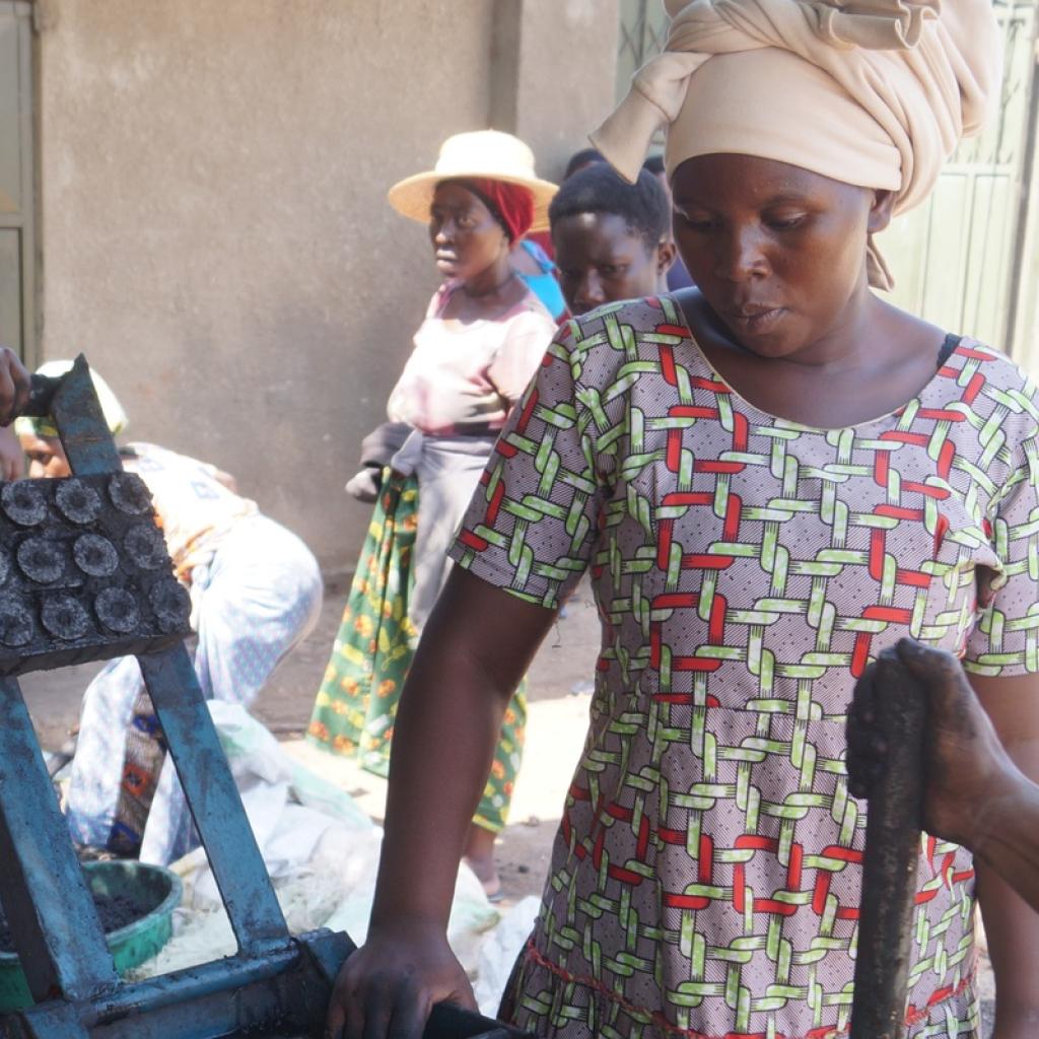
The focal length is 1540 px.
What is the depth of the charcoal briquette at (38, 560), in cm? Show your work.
Edge pixels: (16, 560), (65, 560)
Actual span ~ 5.7 cm
Span in the image = 65 - 16 = 49 px
Depth = focal length * actual span / span in the image = 1540 * 5.7 / 49 = 179.1 cm
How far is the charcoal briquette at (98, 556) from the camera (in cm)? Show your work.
Edge pixels: (73, 555), (118, 555)
Actual span ~ 5.6 cm
Span in the image = 118 - 73 = 45 px
Depth = focal length * actual span / span in the image = 1540 * 5.6 / 45 = 191.6 cm
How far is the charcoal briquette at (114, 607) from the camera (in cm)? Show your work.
Edge pixels: (117, 587), (117, 633)
Actual span ~ 5.7 cm
Span in the image = 633 - 587 = 46 px
Depth = focal length * actual span / span in the image = 1540 * 5.7 / 46 = 190.8 cm
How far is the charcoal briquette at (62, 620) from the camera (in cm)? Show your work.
Edge pixels: (40, 618), (89, 618)
Actual span ~ 5.9 cm
Span in the image = 89 - 40 = 49 px
Depth = focal length * actual span / span in the image = 1540 * 5.9 / 49 = 185.4 cm
